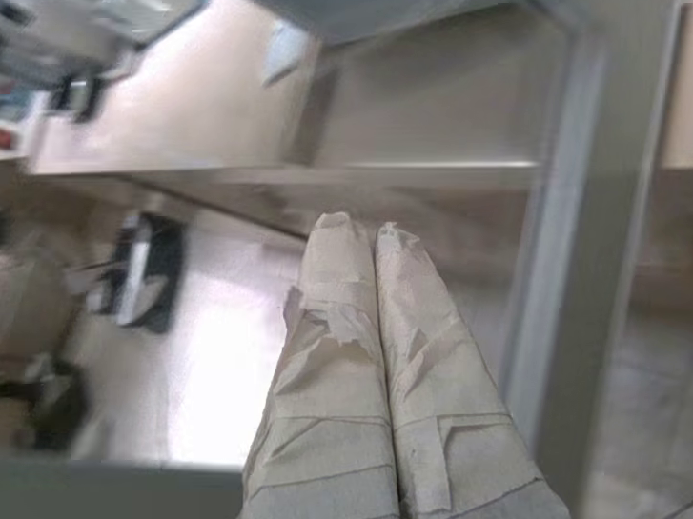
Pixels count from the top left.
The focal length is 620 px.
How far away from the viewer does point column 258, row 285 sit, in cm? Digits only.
228

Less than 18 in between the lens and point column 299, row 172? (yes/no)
no

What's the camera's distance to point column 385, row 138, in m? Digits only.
0.59

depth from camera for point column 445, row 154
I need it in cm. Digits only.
53

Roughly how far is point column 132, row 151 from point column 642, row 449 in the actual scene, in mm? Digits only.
1137

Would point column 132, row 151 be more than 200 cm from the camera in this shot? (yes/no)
no

